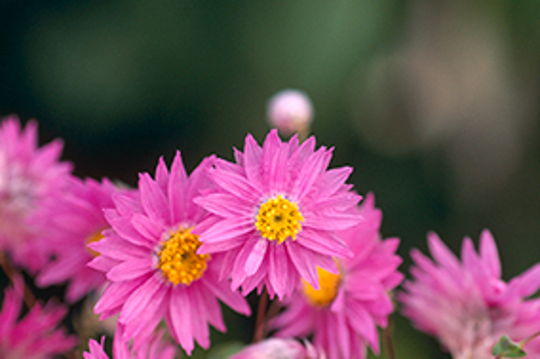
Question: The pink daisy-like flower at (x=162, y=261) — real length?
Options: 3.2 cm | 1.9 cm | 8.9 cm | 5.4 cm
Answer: 3.2 cm

